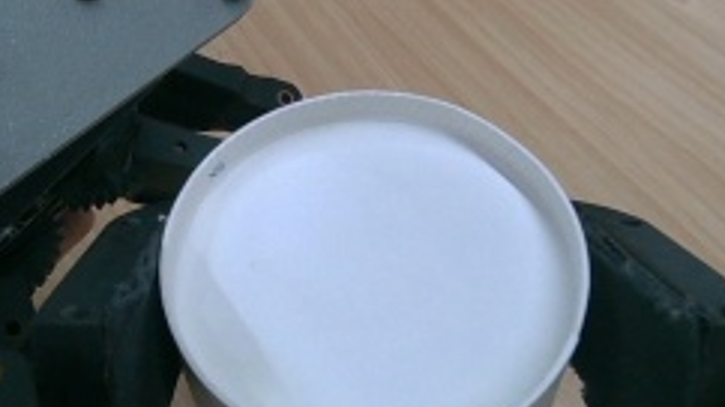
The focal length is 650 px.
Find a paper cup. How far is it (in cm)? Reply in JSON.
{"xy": [372, 258], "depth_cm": 8.2}
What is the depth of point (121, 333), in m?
0.070
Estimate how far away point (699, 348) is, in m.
0.069
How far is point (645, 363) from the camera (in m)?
0.077
